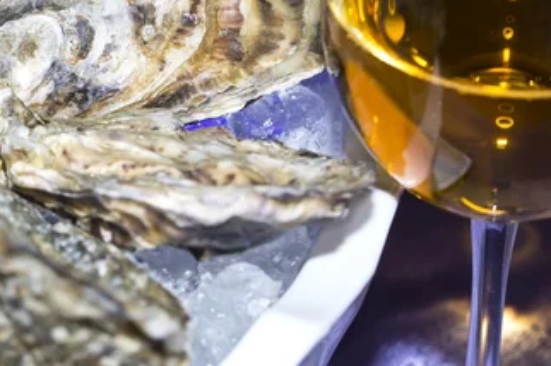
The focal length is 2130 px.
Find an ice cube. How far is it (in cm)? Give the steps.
Position in the image: (272, 255)
Edges: (201, 272), (315, 240)
Apparent size = √((315 - 201)² + (272 - 240)²) = 118 px
True size ≈ 2.6 cm
Distance = focal length × true size / apparent size = 2130 × 2.6 / 118 = 46.9 cm
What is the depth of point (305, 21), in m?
0.51
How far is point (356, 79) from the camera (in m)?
0.44
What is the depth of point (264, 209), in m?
0.43
